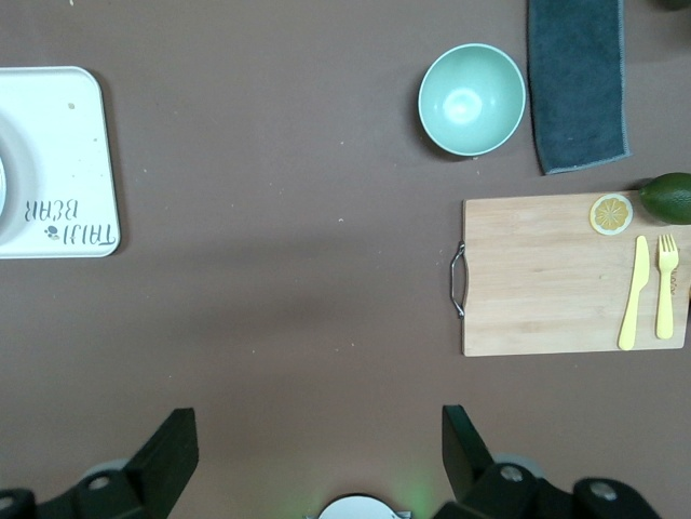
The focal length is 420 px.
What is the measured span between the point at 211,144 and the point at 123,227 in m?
0.184

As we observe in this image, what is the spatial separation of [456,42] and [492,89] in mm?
80

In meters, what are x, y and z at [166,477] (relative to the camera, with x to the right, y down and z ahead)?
(-0.054, 0.065, 0.124)

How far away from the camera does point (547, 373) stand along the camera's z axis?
2.115 feet

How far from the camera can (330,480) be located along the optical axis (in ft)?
2.290

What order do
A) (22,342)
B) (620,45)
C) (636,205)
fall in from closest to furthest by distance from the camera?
(620,45) < (636,205) < (22,342)

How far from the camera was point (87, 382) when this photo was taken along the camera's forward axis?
0.671m

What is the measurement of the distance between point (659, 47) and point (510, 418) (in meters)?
0.568

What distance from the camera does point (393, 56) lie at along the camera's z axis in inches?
21.97

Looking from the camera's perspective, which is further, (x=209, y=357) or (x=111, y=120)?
(x=209, y=357)

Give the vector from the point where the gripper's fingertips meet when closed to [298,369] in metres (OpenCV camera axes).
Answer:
(-0.067, 0.110, 0.493)

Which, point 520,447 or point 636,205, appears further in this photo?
point 520,447

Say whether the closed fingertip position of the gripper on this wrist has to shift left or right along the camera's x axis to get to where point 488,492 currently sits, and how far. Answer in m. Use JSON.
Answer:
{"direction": "right", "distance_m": 0.044}

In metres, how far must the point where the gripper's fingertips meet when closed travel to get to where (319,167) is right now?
0.469

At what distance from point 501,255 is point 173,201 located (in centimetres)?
48.3

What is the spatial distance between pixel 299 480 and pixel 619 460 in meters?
0.525

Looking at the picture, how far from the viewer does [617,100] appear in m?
0.560

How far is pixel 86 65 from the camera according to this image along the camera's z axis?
1.875 ft

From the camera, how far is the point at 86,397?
26.64 inches

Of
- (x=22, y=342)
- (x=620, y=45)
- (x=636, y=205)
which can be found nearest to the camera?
(x=620, y=45)

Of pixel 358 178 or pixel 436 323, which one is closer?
pixel 358 178

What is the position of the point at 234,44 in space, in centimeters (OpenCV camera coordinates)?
(-15.3, -29.2, 56.0)

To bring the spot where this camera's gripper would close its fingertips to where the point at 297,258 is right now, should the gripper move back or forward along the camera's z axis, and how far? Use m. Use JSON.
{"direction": "forward", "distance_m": 0.456}

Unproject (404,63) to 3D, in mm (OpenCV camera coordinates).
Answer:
(76, -266, 559)

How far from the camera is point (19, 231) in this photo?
0.621 metres

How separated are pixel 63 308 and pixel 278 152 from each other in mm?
418

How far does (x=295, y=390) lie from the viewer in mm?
664
